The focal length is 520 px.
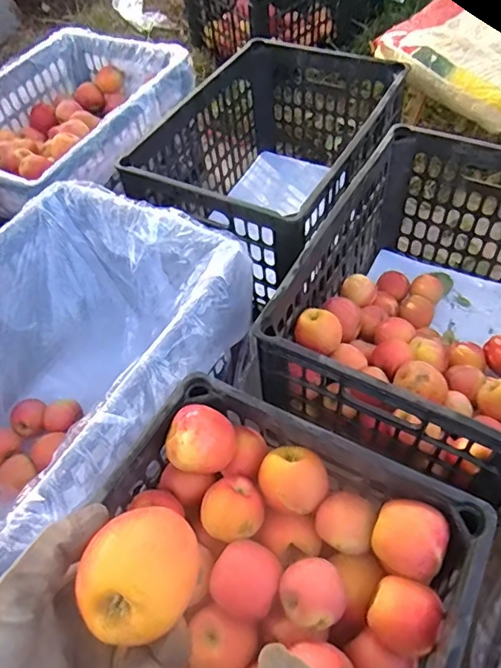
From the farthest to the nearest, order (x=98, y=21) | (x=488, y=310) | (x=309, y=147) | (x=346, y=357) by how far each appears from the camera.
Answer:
(x=98, y=21) → (x=309, y=147) → (x=488, y=310) → (x=346, y=357)

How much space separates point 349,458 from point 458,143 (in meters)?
0.58

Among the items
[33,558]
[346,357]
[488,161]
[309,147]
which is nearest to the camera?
[33,558]

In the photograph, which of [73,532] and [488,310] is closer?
[73,532]

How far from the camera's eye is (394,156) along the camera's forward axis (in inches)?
34.50

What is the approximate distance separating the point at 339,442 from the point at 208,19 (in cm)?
150.4

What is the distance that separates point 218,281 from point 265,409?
0.20 metres

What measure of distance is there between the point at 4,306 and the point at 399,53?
3.058 feet

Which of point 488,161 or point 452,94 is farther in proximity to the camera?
point 452,94

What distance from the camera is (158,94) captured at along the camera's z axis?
3.463 ft

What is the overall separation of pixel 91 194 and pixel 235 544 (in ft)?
1.85

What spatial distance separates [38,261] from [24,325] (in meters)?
0.11

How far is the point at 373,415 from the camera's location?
2.083ft

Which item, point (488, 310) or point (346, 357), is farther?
point (488, 310)

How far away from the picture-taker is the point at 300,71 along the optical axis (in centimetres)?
112.0

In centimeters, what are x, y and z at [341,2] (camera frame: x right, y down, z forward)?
(25.9, -94.3, 147.1)

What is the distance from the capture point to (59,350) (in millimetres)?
877

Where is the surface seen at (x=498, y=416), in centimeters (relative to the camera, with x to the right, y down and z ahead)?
(33.4, 11.2, 69.7)

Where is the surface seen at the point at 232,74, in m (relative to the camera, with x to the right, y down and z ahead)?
(-0.038, -0.538, 1.071)

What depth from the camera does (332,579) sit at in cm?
48.6

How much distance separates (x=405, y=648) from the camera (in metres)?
0.45

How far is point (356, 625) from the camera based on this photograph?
507 mm

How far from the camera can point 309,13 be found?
56.93 inches
